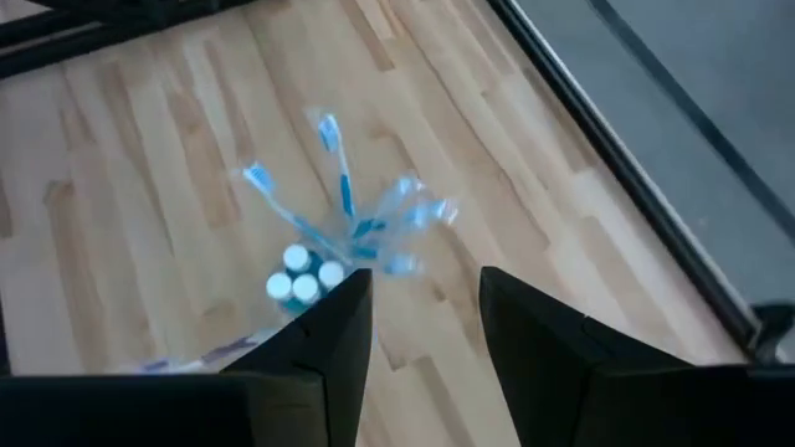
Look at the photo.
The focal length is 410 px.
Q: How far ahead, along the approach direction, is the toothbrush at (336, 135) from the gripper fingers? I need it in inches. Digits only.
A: 17.3
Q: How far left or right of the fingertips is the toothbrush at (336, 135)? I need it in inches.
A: left 3.5
